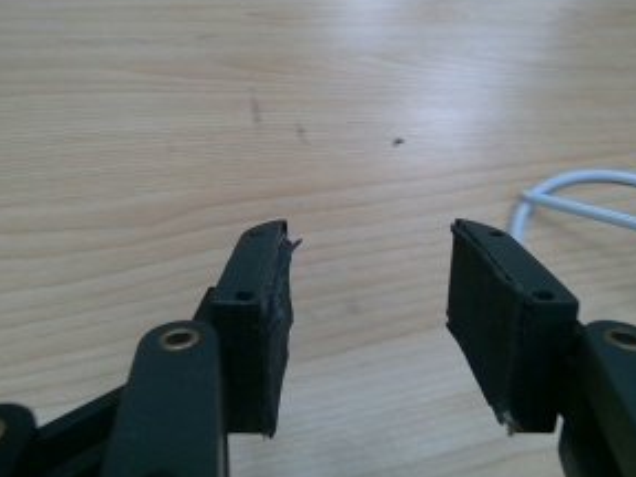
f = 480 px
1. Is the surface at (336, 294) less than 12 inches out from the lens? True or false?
true
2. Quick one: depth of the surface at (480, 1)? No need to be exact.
14 inches
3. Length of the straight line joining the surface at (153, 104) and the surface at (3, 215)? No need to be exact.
3 inches
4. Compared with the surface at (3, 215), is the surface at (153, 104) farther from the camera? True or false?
true
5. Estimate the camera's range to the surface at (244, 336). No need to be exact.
3 inches
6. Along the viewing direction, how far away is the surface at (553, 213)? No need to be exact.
9 inches
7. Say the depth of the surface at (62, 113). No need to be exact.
9 inches
